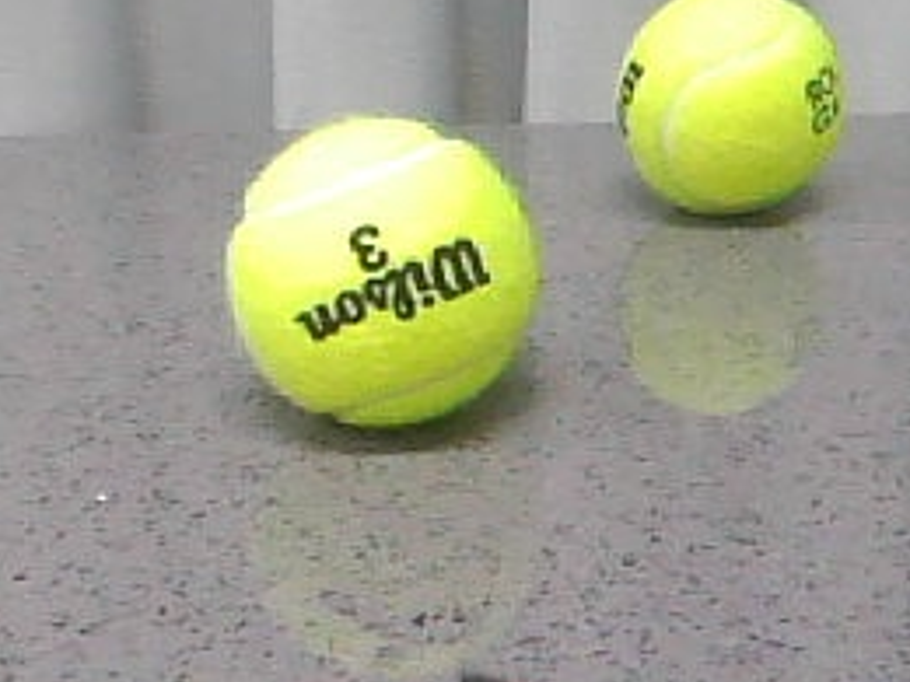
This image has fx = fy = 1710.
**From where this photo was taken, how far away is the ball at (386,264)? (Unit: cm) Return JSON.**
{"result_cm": 36.6}

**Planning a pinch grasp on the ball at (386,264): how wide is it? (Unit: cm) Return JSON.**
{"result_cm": 6.8}

